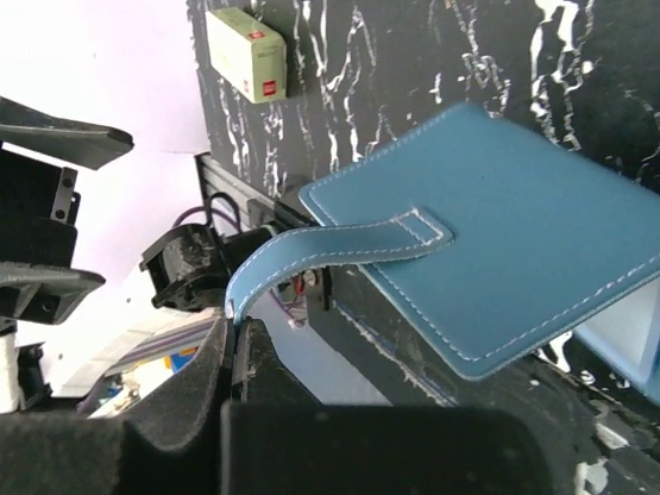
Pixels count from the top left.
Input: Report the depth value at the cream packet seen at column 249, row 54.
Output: That's 17.3 in.
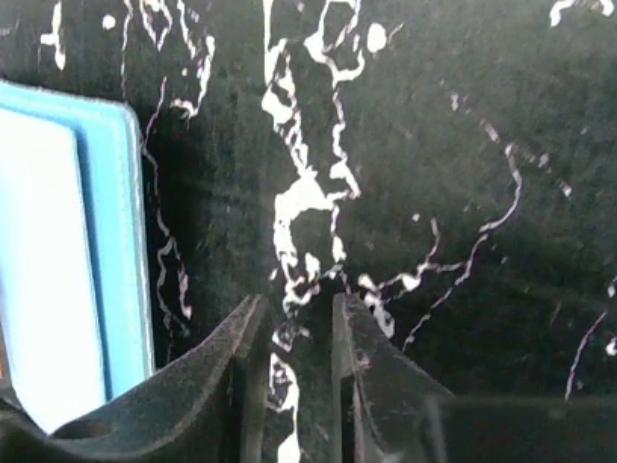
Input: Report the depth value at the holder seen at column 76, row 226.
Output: That's 6.5 in.
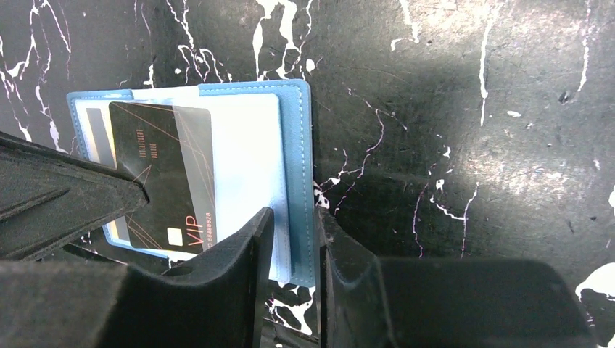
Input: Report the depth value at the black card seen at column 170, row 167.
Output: That's 6.7 in.
